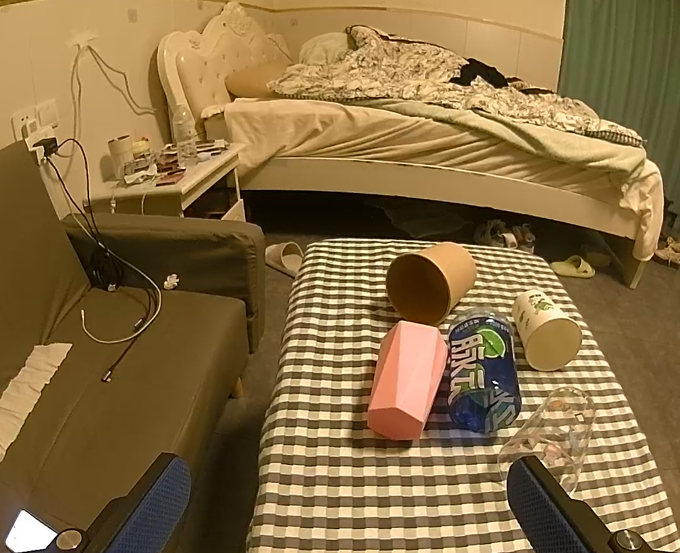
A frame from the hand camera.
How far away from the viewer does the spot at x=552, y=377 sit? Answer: 37.9 centimeters
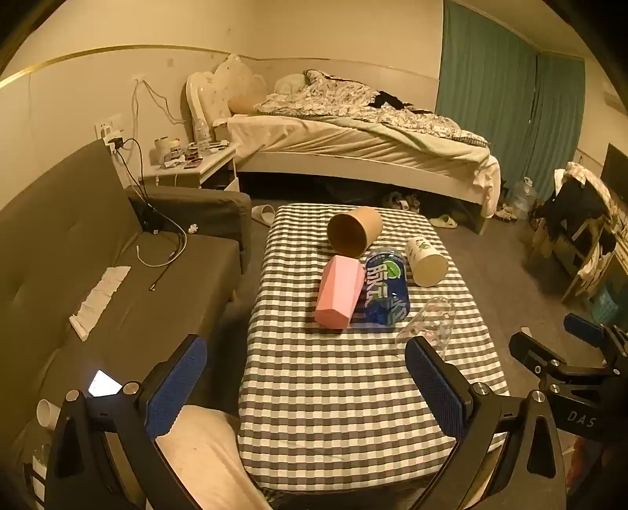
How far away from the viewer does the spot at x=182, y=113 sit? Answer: 114.6 centimeters
